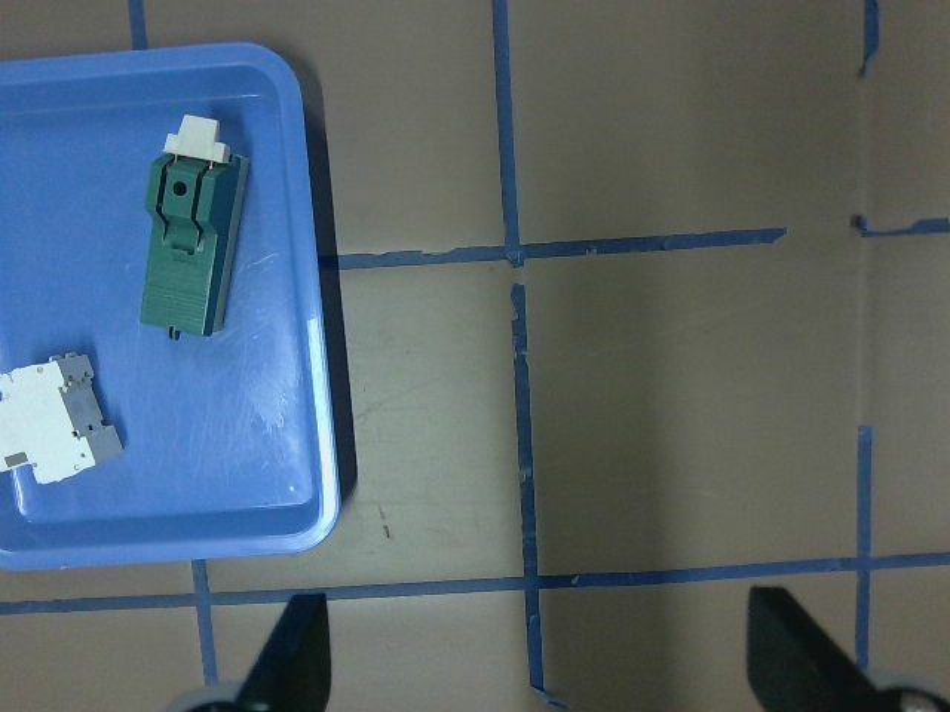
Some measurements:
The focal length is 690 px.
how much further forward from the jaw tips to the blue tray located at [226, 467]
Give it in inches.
12.7
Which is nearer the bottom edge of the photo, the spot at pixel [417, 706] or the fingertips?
the spot at pixel [417, 706]
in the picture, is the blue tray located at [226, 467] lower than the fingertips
no
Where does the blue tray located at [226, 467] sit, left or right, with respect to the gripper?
left
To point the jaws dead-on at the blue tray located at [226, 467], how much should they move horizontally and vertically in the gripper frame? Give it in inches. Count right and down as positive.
(-7.6, 2.2)
